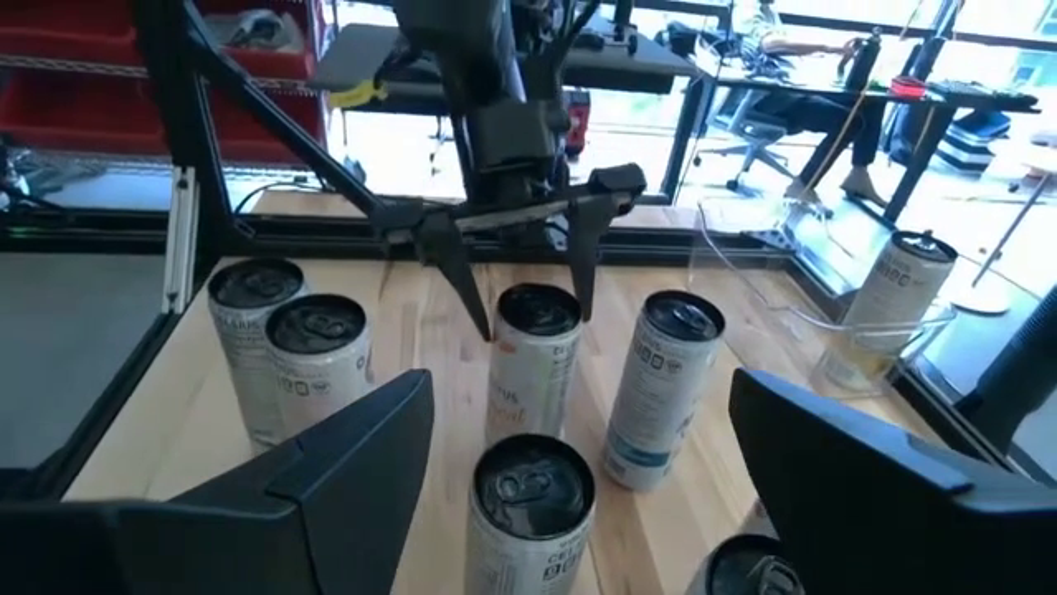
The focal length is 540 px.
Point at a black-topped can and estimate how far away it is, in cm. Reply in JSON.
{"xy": [317, 331], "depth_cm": 31.1}
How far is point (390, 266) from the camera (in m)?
0.640
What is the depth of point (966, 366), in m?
2.109
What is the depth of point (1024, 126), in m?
3.224
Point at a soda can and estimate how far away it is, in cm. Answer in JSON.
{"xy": [537, 308], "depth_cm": 33.2}
